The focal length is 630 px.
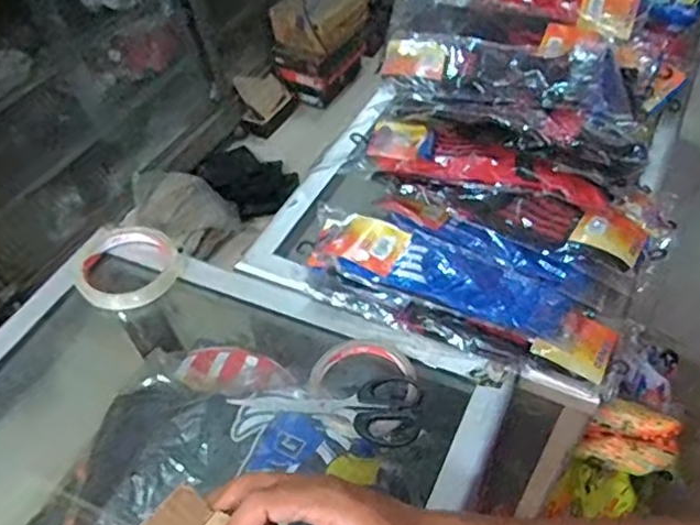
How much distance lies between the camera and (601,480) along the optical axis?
3.609 ft

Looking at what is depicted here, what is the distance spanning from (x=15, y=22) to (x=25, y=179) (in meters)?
0.374

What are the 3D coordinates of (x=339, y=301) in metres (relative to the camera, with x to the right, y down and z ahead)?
(-0.008, 0.036, 0.585)

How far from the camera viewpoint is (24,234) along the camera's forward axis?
1.790 meters

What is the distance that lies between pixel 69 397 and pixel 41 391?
3.61 inches

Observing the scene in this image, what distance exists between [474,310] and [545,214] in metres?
0.142

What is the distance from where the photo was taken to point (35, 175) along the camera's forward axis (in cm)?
182.4

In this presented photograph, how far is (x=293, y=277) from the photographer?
2.070 feet

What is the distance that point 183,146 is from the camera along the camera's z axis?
7.272 feet

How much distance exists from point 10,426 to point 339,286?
7.183 ft

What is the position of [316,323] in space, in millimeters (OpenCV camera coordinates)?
(-29, 56, 584)

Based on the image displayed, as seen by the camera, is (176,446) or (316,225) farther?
(316,225)

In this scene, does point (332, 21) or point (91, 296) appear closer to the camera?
point (91, 296)

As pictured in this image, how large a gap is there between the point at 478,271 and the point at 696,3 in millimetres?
519

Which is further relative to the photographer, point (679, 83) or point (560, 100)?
point (679, 83)

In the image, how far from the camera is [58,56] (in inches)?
71.64

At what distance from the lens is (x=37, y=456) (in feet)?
7.844

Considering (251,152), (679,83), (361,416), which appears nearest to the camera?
(361,416)

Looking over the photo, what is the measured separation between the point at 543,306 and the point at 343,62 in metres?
2.109

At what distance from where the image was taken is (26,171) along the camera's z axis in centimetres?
180.4

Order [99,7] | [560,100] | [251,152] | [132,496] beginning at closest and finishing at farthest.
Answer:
1. [132,496]
2. [560,100]
3. [99,7]
4. [251,152]

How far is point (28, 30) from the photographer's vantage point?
1.730 metres

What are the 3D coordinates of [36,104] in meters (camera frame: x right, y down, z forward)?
(-0.799, -0.401, 1.821)
